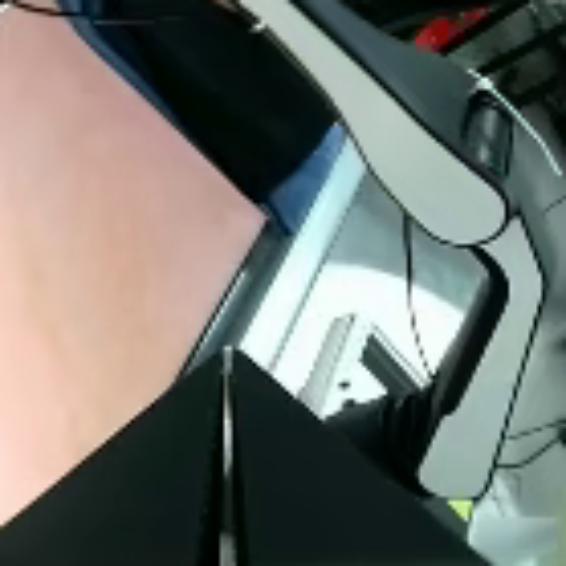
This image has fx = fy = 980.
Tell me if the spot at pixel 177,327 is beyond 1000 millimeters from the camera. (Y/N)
N
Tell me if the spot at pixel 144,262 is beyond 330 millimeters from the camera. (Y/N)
Y
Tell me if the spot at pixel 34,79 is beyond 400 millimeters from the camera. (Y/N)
Y
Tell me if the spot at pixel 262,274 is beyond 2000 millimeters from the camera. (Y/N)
N
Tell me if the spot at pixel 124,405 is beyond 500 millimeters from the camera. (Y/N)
Y
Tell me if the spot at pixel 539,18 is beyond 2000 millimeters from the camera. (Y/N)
Y
